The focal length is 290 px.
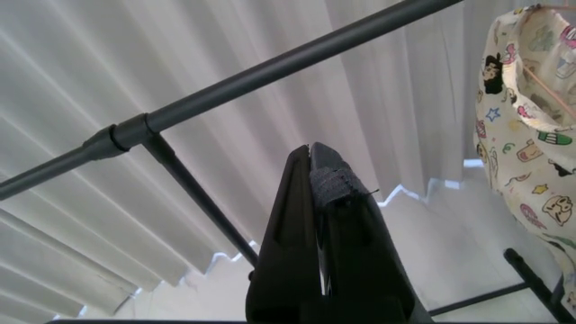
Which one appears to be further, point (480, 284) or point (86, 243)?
point (86, 243)

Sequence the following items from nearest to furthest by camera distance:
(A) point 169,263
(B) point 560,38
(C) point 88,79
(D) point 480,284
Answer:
(B) point 560,38 < (C) point 88,79 < (D) point 480,284 < (A) point 169,263

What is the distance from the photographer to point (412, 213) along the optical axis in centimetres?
135.0

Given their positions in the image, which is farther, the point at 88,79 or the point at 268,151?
the point at 268,151

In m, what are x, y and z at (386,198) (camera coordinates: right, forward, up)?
(0.498, 1.448, -0.171)

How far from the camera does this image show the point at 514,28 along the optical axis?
1.403 feet

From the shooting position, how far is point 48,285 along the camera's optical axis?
136.1 cm

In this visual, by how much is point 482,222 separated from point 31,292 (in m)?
2.174

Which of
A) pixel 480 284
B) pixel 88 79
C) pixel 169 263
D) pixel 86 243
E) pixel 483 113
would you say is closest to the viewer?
pixel 483 113

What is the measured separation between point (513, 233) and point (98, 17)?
62.40 inches

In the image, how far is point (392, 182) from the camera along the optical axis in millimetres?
1411

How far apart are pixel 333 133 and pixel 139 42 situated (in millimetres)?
743

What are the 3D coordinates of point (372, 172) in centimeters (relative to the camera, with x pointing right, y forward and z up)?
(39.1, 133.0, -3.8)

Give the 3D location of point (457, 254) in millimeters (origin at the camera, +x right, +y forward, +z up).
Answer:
(689, 1164, -363)

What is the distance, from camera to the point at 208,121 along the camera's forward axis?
1.054m

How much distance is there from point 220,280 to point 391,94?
1193mm

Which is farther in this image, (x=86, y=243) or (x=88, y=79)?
(x=86, y=243)

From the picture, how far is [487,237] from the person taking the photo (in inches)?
45.84

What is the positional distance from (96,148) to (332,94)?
2.810ft

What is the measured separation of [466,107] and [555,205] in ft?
2.577

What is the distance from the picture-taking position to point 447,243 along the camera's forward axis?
3.957 feet

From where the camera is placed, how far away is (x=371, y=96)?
108.0cm

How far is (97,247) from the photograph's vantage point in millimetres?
1302
